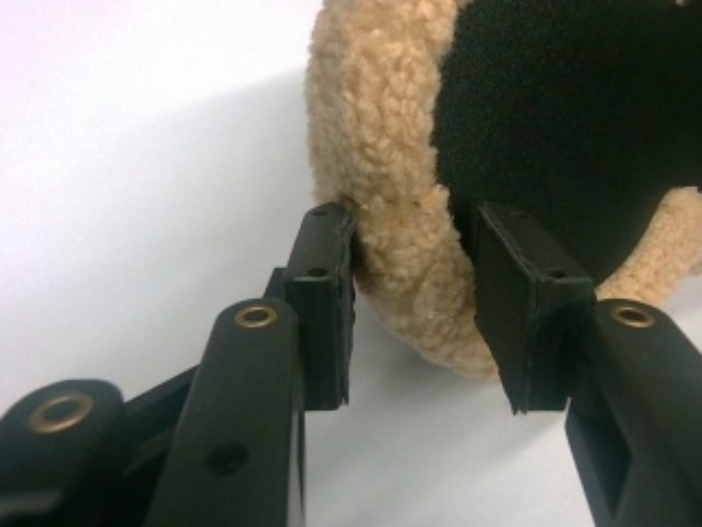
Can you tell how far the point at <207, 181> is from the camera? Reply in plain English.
In camera coordinates, the point at <207, 181> has a depth of 16.5 centimeters.

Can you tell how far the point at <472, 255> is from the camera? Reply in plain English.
In camera coordinates, the point at <472, 255> has a depth of 10.8 centimeters.

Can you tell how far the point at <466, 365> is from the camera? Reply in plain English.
In camera coordinates, the point at <466, 365> has a depth of 12.0 centimeters.

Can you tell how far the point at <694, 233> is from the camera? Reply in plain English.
In camera coordinates, the point at <694, 233> has a depth of 15.2 centimeters.

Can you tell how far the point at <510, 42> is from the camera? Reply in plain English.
In camera coordinates, the point at <510, 42> has a depth of 10.3 centimeters.

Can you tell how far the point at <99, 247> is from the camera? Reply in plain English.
In camera coordinates, the point at <99, 247> has a depth of 14.9 centimeters.

